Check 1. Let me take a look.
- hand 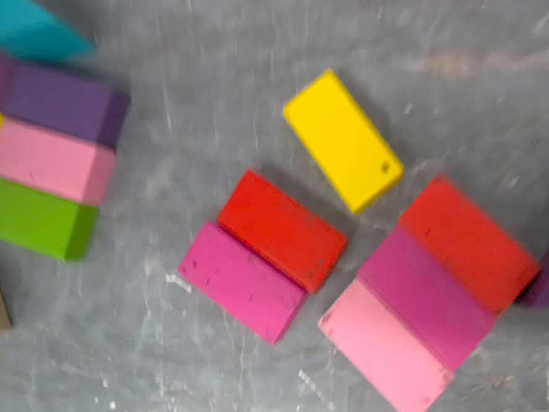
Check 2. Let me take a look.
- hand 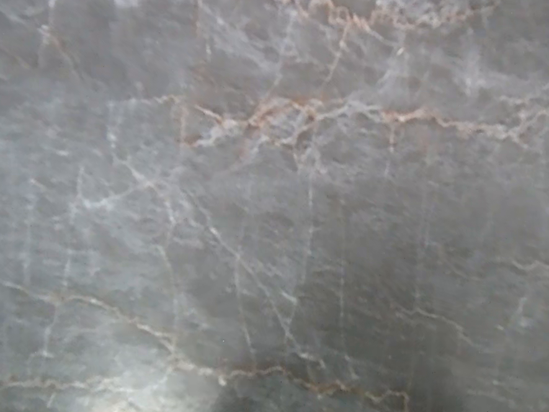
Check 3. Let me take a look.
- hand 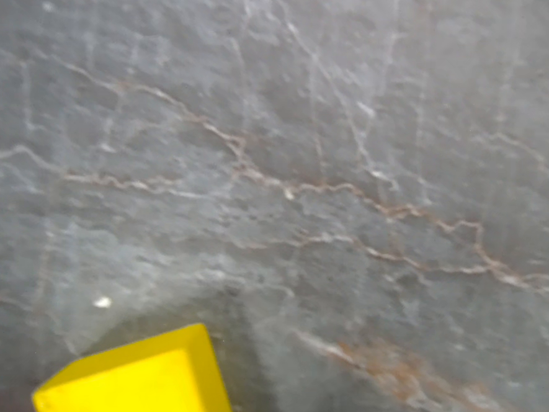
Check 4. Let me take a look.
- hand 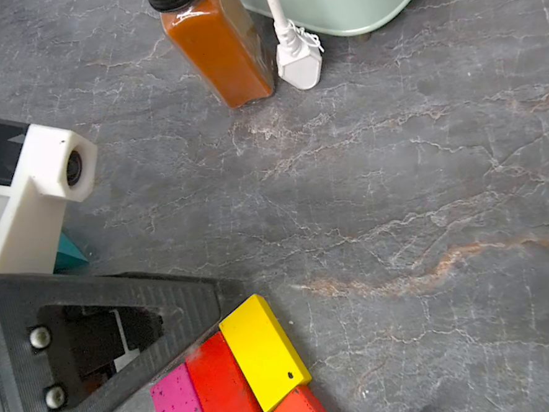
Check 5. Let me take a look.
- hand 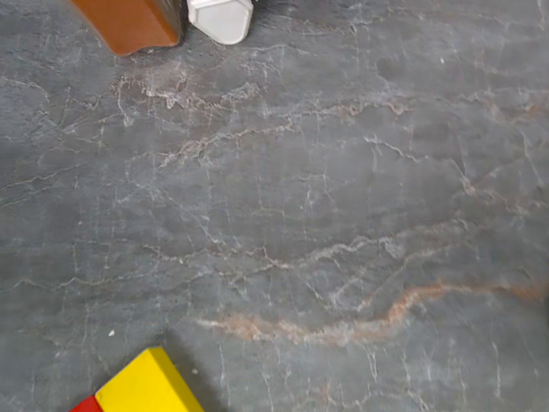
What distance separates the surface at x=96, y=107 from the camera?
25.8 cm.

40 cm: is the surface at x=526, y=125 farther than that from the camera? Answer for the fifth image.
No.

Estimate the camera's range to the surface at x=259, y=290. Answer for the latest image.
21.0 cm.

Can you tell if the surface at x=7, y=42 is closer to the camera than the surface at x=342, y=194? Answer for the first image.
No.

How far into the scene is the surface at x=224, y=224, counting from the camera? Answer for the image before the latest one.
31.5 cm.

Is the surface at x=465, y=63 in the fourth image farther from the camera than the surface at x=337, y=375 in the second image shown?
Yes.

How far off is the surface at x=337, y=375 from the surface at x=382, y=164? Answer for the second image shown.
4.7 cm.

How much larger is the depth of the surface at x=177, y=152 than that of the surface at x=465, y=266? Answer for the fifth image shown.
5.0 cm.

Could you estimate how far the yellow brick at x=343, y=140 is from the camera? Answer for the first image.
20.0 cm.

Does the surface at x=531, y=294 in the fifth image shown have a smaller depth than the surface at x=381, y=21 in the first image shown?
Yes.

